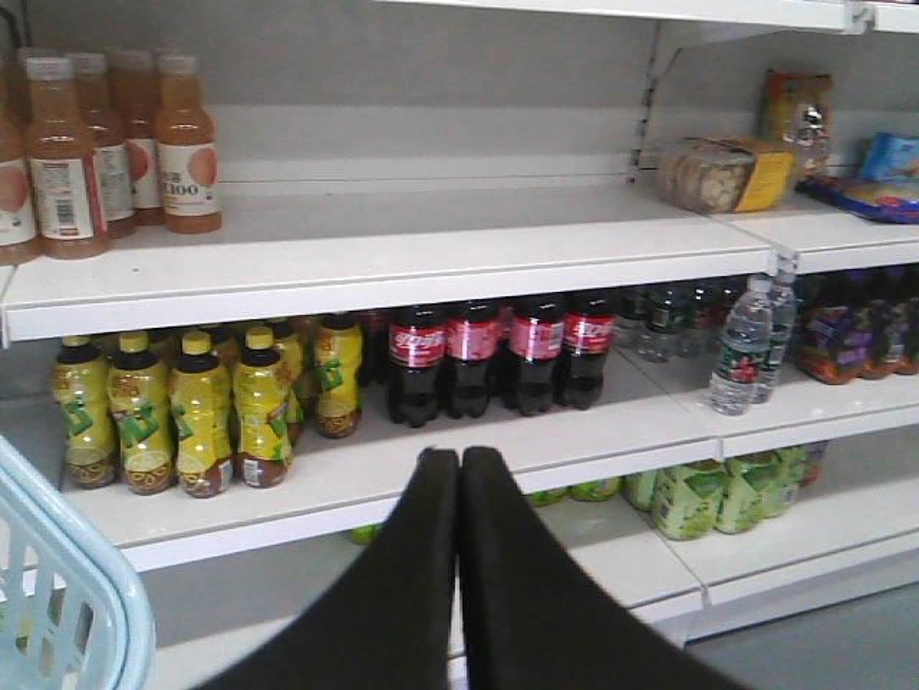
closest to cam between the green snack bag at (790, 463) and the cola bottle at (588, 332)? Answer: The cola bottle.
